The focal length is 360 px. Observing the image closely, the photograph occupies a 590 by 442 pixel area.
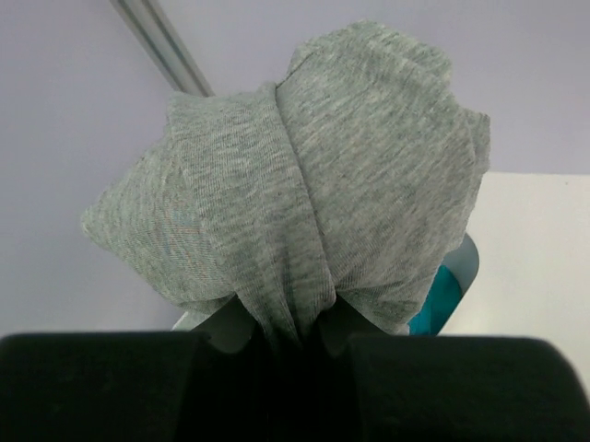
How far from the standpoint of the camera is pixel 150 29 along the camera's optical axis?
39.5 centimetres

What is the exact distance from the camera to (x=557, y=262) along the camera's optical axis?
0.396 m

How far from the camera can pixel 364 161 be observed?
3.35 inches

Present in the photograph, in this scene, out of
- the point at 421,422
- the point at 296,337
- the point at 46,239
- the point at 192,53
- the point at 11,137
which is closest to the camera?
the point at 421,422

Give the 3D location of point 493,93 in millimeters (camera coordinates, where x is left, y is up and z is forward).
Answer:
(-207, 138, 374)

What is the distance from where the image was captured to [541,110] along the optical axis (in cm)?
37.4

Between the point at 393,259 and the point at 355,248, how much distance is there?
0.012 meters

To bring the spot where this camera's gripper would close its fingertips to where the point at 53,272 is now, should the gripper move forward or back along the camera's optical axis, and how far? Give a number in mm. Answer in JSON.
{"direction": "forward", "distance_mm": 184}

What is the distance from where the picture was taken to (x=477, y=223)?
0.448 m

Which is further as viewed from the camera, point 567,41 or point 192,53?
point 192,53

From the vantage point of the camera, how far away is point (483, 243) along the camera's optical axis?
433mm

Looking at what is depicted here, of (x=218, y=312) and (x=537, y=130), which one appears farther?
(x=537, y=130)

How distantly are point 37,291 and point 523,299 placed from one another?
488mm

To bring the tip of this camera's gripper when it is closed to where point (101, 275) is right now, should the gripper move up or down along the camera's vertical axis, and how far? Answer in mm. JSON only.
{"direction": "down", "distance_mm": 36}

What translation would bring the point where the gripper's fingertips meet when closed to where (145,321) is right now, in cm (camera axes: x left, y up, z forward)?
(18.5, -10.2, 29.4)

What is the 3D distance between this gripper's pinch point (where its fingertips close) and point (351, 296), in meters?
0.051

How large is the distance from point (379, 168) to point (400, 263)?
25mm

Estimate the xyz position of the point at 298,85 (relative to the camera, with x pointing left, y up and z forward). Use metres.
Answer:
(0.000, 0.035, 0.089)

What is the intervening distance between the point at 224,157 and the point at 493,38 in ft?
1.143

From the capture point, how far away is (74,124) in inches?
13.31

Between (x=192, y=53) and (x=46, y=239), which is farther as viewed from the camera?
(x=192, y=53)

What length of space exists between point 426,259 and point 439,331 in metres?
0.302

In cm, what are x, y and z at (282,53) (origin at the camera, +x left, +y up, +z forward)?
(1.6, 19.3, 40.4)

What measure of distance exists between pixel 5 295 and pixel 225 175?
32.5 cm

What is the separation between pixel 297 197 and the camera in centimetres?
8.0

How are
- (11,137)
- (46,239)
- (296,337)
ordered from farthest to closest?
(46,239) > (11,137) > (296,337)

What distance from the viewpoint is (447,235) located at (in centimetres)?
10.0
